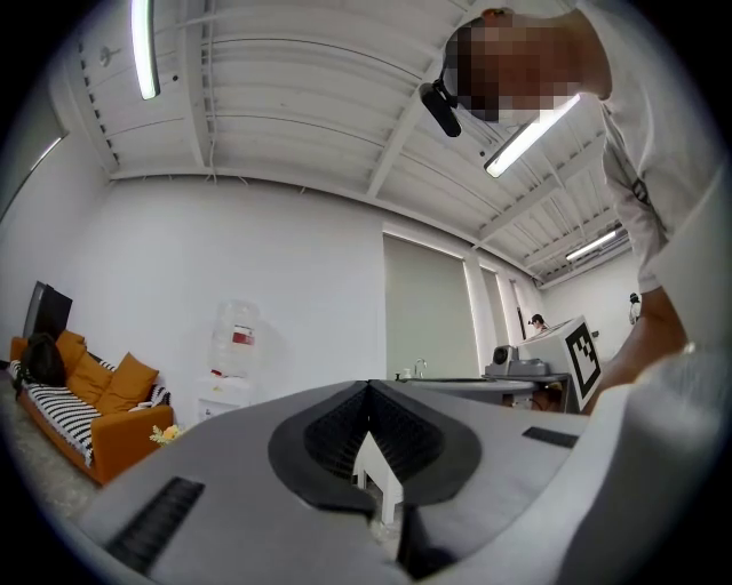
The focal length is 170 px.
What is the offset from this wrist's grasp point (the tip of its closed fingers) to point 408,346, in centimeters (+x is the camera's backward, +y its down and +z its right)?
(-153.8, 48.9, 41.3)

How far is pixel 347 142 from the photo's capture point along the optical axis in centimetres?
142.8

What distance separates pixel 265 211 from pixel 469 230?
283.3 centimetres

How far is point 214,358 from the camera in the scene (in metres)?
0.781

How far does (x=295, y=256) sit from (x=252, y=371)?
999 millimetres

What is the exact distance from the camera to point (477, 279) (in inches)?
95.20

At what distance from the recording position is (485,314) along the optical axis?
2.181 meters

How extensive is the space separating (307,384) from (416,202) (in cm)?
240.5

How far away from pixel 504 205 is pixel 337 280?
2.573 metres

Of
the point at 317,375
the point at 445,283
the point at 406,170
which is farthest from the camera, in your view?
the point at 445,283

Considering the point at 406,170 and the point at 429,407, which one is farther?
the point at 406,170

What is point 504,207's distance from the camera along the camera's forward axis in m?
1.982

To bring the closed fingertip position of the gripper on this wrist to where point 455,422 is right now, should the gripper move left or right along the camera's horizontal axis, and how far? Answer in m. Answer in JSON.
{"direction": "right", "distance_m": 0.028}

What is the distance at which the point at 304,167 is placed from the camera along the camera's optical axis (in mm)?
1666

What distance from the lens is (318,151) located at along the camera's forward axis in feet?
4.940

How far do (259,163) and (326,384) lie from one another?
237.4cm

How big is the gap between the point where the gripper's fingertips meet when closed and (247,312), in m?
1.148

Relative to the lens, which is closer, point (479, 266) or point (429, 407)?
point (429, 407)

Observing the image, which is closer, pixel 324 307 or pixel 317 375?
pixel 317 375

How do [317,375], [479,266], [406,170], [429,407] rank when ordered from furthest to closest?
[479,266] > [406,170] > [317,375] > [429,407]

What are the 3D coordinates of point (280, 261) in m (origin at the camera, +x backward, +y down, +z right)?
(-1.400, -0.274, -0.746)

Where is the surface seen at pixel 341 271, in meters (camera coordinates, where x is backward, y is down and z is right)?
(-1.580, -0.196, -0.233)

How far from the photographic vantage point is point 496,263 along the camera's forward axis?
2.817 meters

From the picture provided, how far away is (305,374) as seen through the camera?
3.807 feet

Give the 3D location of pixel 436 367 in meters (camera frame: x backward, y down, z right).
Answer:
(-1.679, 0.799, 0.741)

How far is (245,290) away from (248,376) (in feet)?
2.155

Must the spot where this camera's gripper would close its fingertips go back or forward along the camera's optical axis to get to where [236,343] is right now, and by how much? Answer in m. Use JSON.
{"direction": "forward", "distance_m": 0.741}
